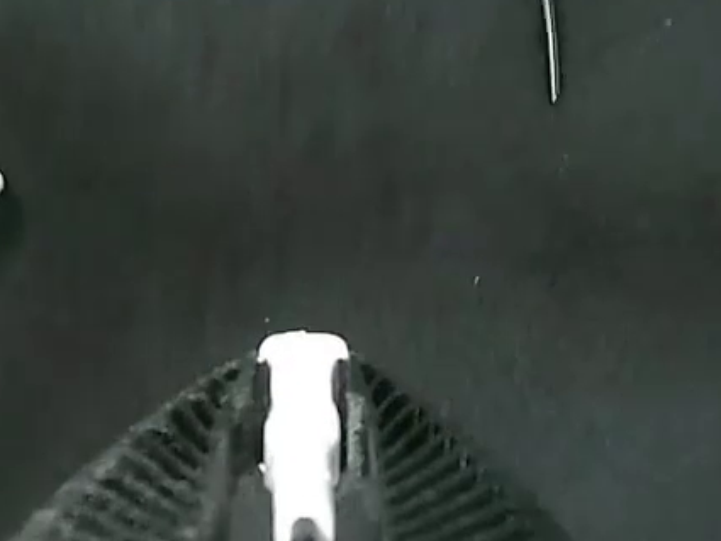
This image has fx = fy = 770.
Seen from the camera, the white two-prong plug seen at (302, 436) lies at a depth of 0.121 m.
The depth of the spot at pixel (706, 206) is 0.207 m.
From the viewpoint of this photo, the spot at pixel (290, 109) is 0.202 m away.
Measured from the camera, the spot at pixel (78, 458) is 0.232 m away.
Seen from the camera, the spot at pixel (43, 260) lies at a depth of 0.215 m.
